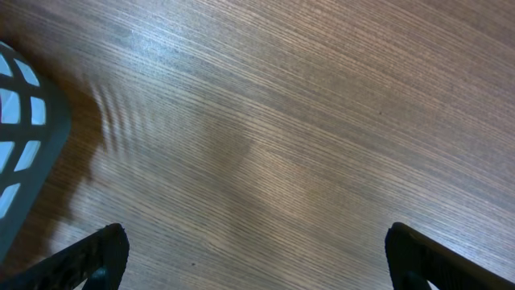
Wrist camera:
the grey basket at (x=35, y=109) forward offset from the fingertips along the gripper's axis:
8.5 centimeters.
lateral move to align with the grey basket:
Left 14.1 centimeters.
Wrist-cam up/down from the tool axis toward the grey basket:
Up.
